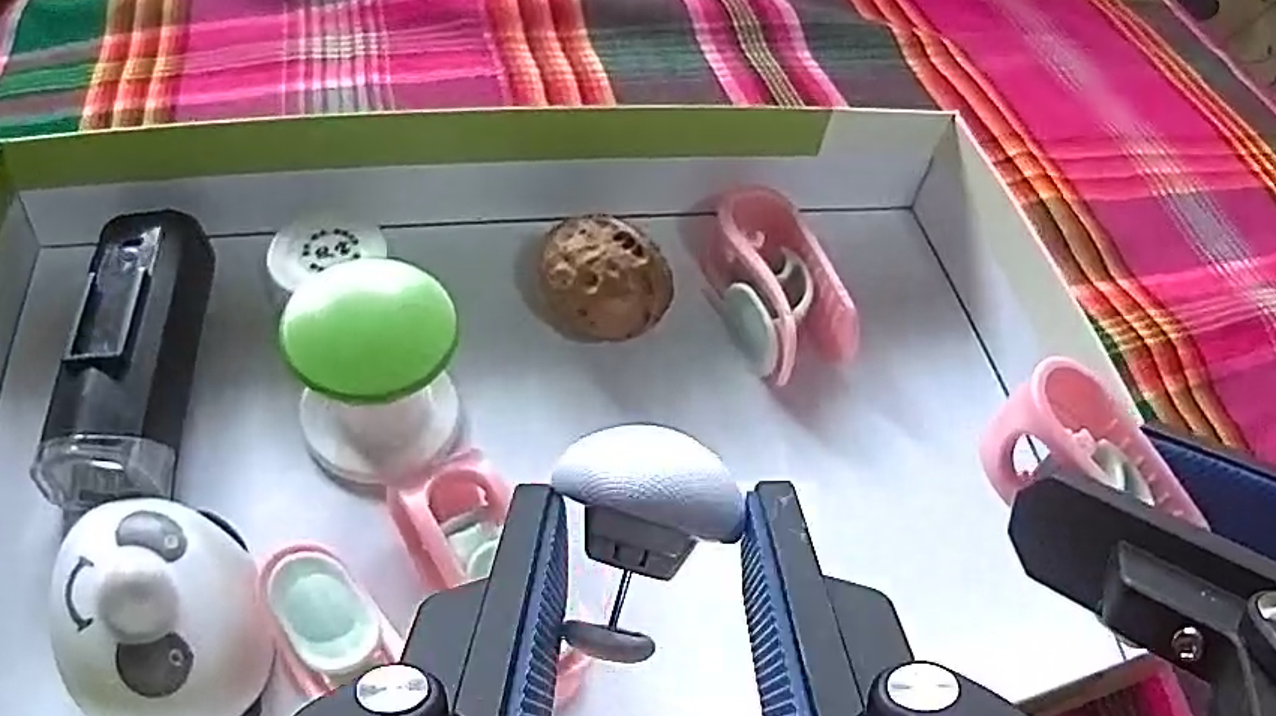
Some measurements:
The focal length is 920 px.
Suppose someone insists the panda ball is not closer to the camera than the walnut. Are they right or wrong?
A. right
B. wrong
B. wrong
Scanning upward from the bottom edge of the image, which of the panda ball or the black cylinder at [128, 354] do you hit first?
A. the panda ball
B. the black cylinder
A. the panda ball
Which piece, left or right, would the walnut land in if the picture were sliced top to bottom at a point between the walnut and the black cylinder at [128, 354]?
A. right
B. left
A. right
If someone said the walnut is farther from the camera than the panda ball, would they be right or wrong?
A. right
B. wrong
A. right
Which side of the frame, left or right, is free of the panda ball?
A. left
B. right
B. right
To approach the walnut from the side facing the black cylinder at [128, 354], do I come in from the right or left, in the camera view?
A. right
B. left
B. left
